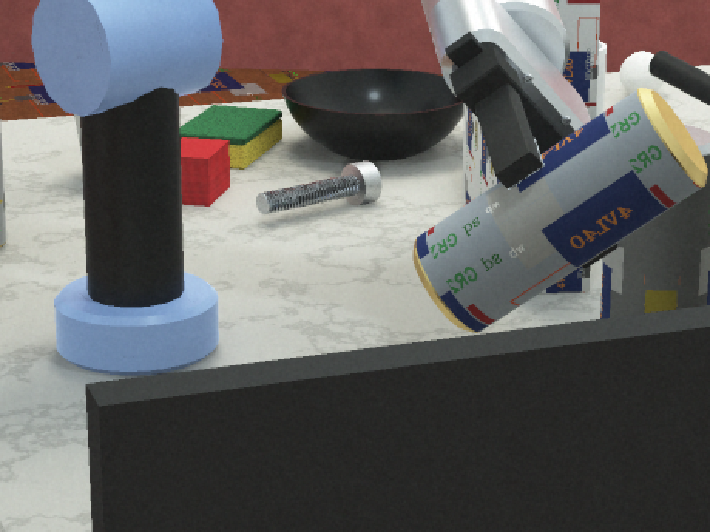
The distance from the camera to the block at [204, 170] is 146 cm.
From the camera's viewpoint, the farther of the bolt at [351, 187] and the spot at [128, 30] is the bolt at [351, 187].
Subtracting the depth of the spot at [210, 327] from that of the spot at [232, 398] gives -51 cm.
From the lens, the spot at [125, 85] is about 110 cm away.
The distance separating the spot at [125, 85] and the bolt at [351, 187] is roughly 37 cm.
